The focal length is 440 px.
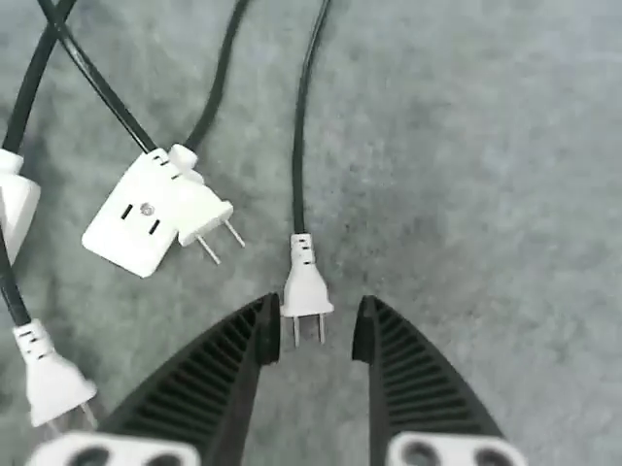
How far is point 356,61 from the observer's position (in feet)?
0.793

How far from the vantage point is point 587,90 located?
295mm

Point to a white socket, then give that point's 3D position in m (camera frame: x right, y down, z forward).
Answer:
(129,228), at (-0.077, -0.002, 0.177)

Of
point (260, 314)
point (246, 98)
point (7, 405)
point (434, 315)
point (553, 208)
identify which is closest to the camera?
point (260, 314)

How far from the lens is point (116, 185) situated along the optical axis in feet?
0.640

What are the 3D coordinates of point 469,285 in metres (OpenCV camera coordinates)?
(0.085, 0.030, 0.249)

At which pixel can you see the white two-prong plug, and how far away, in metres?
(306,289), 0.205 metres

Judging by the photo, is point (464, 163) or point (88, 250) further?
point (464, 163)

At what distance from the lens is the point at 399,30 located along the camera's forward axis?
254mm

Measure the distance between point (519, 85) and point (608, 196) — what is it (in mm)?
95

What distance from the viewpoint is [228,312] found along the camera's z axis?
20.6 centimetres

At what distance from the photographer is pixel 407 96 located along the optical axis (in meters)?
0.250

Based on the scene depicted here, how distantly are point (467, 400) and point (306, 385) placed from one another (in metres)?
0.139

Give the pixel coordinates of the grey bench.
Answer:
(505, 145)

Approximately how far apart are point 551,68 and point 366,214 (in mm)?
168

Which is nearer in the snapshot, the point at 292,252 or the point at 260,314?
the point at 260,314

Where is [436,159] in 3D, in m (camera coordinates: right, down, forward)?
(0.067, -0.042, 0.251)

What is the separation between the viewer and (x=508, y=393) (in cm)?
25.1

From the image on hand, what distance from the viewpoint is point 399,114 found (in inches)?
9.71

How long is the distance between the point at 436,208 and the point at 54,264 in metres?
0.190
